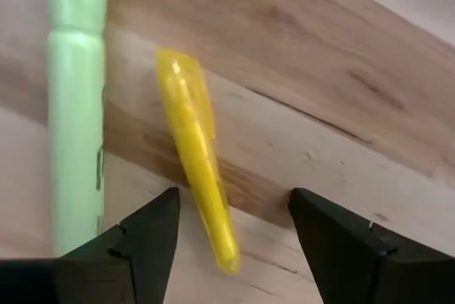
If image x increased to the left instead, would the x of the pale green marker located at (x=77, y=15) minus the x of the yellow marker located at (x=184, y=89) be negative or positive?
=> Positive
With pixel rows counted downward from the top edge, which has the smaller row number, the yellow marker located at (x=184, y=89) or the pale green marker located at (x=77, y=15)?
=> The pale green marker
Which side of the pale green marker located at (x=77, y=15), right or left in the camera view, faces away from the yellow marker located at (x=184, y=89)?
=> Left
